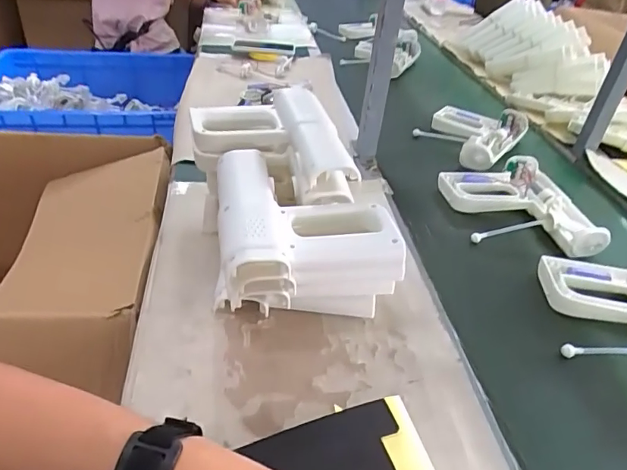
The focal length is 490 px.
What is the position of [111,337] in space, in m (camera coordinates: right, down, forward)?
(-0.224, 0.114, 0.549)

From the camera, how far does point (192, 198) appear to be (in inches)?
28.04

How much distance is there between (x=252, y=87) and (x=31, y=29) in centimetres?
131.4

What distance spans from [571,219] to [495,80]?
0.699 metres

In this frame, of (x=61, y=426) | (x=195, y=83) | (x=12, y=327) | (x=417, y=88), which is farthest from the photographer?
(x=417, y=88)

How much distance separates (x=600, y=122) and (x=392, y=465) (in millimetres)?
800

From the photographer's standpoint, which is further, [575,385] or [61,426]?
[575,385]

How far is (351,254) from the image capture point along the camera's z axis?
492 millimetres

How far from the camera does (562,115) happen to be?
106.0 centimetres

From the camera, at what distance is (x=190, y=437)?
32.4 cm

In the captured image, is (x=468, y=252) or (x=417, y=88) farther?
(x=417, y=88)

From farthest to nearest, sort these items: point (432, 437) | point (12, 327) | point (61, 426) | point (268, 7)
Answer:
1. point (268, 7)
2. point (12, 327)
3. point (432, 437)
4. point (61, 426)

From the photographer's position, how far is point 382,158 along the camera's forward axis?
1066 millimetres

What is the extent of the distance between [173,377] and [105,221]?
1.234 feet

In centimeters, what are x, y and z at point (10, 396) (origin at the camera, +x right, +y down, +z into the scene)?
(-19.8, 10.5, 32.4)

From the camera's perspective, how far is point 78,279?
0.755 metres

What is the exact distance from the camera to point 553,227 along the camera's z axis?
2.359ft

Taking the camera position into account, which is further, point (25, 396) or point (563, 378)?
point (563, 378)

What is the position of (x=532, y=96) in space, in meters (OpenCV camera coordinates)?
(0.517, -0.326, 1.165)

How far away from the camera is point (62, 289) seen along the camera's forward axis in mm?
751

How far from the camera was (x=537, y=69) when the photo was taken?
4.037 feet

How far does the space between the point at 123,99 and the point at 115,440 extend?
1175 mm

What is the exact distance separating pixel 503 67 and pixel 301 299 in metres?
1.046
